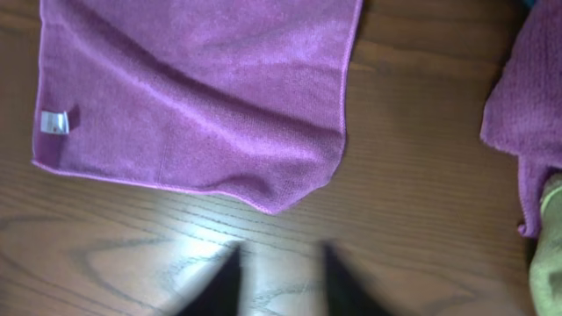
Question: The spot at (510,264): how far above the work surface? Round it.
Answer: Approximately 0.00 m.

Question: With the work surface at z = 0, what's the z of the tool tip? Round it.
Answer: Approximately 0.16 m.

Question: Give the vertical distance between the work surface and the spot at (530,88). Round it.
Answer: Approximately 0.03 m.

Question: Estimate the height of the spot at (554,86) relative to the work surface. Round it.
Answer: Approximately 0.04 m.

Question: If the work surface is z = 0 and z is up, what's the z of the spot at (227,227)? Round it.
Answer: Approximately 0.00 m.

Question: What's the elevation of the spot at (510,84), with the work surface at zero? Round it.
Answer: Approximately 0.02 m.

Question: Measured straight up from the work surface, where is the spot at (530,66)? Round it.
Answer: Approximately 0.03 m.

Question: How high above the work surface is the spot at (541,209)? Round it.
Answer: Approximately 0.02 m.

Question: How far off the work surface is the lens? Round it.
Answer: Approximately 0.26 m.

